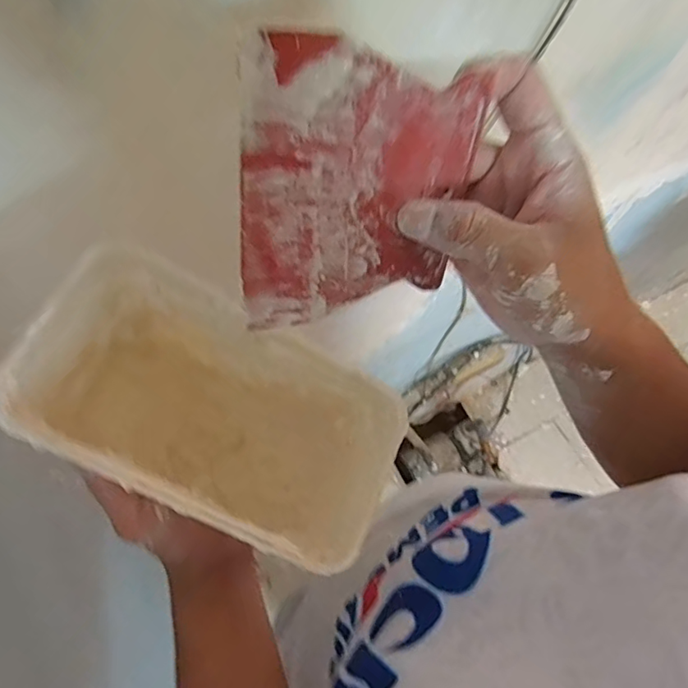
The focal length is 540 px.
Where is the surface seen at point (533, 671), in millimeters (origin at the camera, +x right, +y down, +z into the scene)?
(73, 127, 207)

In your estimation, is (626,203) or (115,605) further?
(626,203)

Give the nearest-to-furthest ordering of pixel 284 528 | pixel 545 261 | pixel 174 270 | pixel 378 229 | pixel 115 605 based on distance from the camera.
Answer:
pixel 545 261 < pixel 378 229 < pixel 174 270 < pixel 284 528 < pixel 115 605

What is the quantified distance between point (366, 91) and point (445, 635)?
0.25m

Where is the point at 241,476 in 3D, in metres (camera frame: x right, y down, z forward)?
(-0.076, 0.098, 0.397)

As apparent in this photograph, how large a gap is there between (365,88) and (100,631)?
50.8cm

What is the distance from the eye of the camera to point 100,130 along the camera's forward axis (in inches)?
13.11

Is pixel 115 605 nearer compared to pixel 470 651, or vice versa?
pixel 470 651

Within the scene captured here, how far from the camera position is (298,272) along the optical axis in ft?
0.80

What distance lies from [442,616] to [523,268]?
0.19m

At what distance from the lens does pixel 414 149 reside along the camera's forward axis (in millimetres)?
229

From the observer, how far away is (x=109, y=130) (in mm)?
334

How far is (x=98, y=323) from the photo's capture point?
1.123 ft

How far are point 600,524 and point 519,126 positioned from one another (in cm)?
18.5

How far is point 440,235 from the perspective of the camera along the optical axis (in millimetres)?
233

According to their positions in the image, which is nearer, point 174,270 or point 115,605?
point 174,270

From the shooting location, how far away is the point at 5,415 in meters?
0.25

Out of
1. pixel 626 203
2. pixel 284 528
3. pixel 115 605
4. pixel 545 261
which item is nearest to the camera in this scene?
pixel 545 261

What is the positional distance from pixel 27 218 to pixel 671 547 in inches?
16.51

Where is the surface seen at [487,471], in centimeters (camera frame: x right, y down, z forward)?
(40.4, 36.0, 151.5)

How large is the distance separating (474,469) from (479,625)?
52.10 inches

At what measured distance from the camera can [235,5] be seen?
11.86 inches

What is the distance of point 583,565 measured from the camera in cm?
24.6
